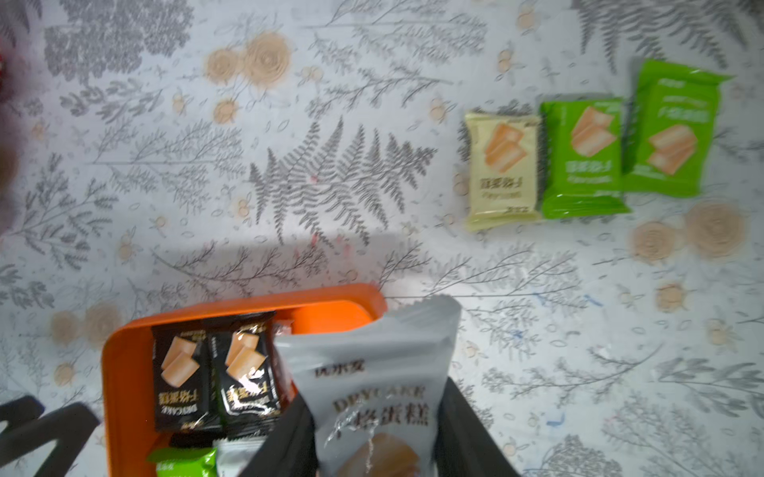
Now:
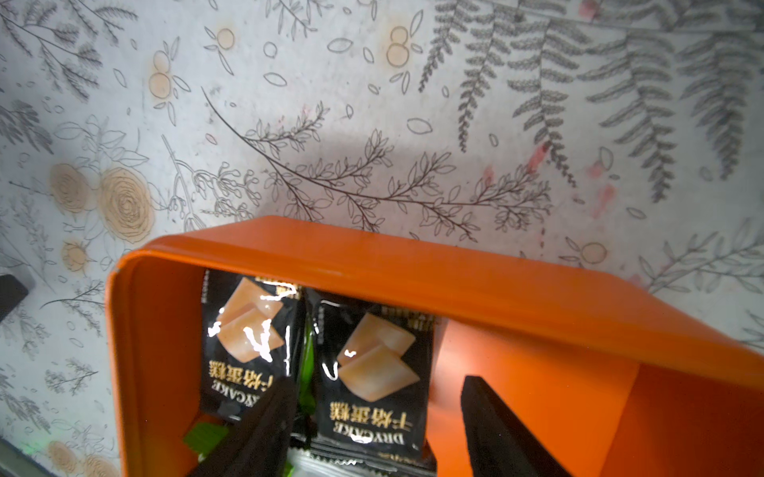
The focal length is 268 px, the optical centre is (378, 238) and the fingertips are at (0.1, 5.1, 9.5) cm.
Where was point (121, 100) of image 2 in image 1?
[101, 265]
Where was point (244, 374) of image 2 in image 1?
[180, 394]
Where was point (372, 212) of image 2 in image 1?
[247, 286]
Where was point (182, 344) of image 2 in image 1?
[141, 393]
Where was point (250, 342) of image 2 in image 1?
[181, 372]
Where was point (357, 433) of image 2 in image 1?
[245, 405]
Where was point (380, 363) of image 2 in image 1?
[246, 357]
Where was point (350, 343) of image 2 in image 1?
[230, 352]
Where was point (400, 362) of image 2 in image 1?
[255, 353]
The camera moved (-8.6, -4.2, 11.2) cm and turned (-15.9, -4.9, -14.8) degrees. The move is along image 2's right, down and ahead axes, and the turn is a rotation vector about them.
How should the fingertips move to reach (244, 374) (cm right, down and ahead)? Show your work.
Same point in image 1: (180, 394)
Lens distortion: small
Corrected for the turn = (180, 394) rotated by (15.9, 4.9, 14.8) degrees = (208, 258)
Shift in y = 258 - 374 = -116 px
Pixels from centre = 258 - 238 = 20 px
Depth = (focal length * move down - pixels from centre * move ahead) / shift = (268 * (-4.2) - 20 * 11.2) / (-116) = (-1125.6 - 224) / (-116) = -1349.6 / (-116) = 11.6 cm
Right of the camera ~ -5.8 cm
Down from the camera ~ 5.5 cm
From the fingertips = (right, down, depth) - fingertips = (-5.8, 5.5, 11.6) - (0.1, 5.1, 9.5) = (-5.9, 0.4, 2.1) cm
If I closed now, would that point be between the fingertips? no
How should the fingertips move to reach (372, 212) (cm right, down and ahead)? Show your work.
Same point in image 1: (247, 286)
Lens distortion: small
Corrected for the turn = (247, 286) rotated by (15.9, 4.9, 14.8) degrees = (275, 180)
Shift in x = 275 - 372 = -97 px
Pixels from centre = 275 - 378 = -103 px
Depth = (focal length * move right - pixels from centre * move ahead) / shift = (268 * (-8.6) - (-103) * 11.2) / (-97) = (-2304.8 - (-1153.6)) / (-97) = -1151.2 / (-97) = 11.9 cm
Right of the camera = (x - centre x) * depth / focal length = (372 - 378) * 11.9 / 268 = -0.3 cm
Down from the camera = (y - centre y) * depth / focal length = (212 - 238) * 11.9 / 268 = -1.2 cm
From the fingertips = (right, down, depth) - fingertips = (-0.3, -1.2, 11.9) - (0.1, 5.1, 9.5) = (-0.4, -6.3, 2.4) cm
If I closed now, would that point be between the fingertips? no
